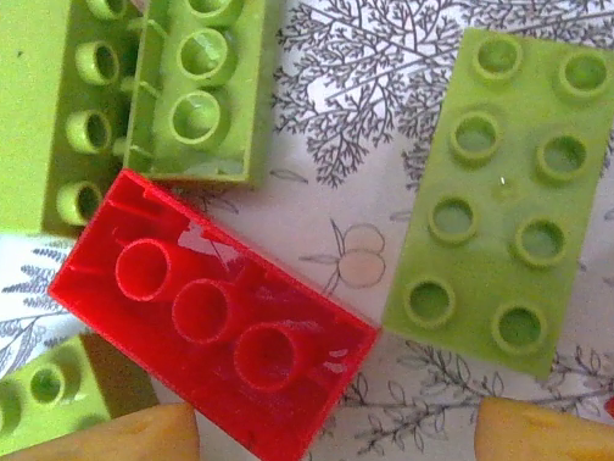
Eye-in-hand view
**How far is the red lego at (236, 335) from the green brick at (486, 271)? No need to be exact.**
51 mm.

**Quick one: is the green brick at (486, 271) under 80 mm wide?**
Yep.

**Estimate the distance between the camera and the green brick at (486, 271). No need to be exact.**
89 mm.

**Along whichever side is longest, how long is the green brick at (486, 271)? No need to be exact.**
62 mm.

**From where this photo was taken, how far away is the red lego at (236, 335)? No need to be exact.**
98 mm.

